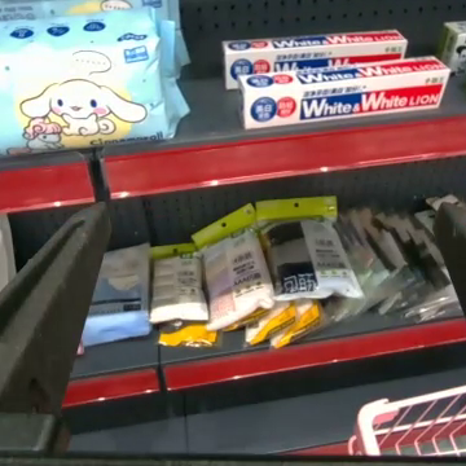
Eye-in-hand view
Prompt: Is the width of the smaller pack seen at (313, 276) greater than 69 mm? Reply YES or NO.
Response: YES

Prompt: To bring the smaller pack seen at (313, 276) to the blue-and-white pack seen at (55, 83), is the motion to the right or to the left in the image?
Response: left

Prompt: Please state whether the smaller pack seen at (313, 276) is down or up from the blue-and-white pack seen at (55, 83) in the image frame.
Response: down

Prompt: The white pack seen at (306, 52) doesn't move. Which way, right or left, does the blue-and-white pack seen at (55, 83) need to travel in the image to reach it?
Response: right

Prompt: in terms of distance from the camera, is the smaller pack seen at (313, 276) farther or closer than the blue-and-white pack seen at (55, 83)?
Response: farther

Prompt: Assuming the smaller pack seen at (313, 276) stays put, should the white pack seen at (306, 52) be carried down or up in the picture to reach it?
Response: down

